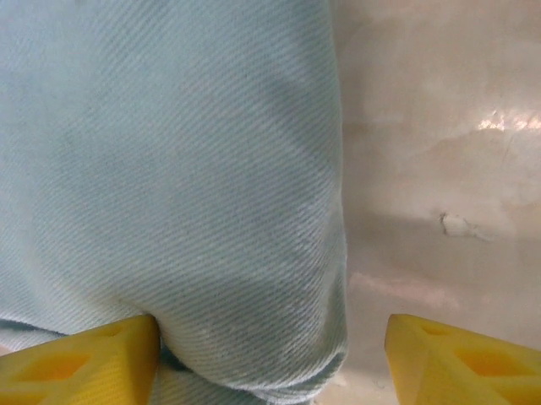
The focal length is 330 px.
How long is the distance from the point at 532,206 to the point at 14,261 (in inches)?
6.41

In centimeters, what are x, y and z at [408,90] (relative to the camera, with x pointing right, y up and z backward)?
(4.0, 3.4, -9.6)

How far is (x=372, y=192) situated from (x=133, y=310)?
0.080 metres

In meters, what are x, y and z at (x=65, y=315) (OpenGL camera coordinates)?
(-0.063, -0.034, -0.101)

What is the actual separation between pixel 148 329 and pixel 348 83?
91 millimetres

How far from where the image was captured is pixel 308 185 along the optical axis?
8.4 centimetres

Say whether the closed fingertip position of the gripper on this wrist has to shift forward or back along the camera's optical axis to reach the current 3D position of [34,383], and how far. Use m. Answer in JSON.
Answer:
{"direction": "back", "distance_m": 0.035}

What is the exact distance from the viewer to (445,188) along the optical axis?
0.329ft

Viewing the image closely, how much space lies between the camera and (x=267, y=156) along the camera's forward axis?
3.25 inches

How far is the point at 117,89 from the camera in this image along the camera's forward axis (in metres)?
0.093

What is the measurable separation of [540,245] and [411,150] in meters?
0.046

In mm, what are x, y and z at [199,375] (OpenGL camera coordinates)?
(-19, -46, -89)

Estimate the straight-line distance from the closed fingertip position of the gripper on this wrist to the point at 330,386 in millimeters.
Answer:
63

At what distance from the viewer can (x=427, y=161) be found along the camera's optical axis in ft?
0.328

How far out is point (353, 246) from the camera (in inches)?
4.56

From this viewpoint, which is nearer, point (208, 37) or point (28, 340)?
point (208, 37)

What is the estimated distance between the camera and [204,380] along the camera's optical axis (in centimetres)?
8.9

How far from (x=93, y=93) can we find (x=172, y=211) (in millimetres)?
43

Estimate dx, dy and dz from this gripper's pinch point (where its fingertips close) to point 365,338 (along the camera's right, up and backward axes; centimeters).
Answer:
(3.5, -1.5, -3.1)

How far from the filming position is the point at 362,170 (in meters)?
0.107

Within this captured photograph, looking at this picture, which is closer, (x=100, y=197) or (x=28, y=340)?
(x=100, y=197)

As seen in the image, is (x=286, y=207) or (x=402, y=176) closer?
(x=286, y=207)

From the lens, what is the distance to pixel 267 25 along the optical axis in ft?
0.266

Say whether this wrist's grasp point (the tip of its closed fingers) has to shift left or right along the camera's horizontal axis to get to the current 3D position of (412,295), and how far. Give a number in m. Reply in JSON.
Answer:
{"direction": "right", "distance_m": 0.048}
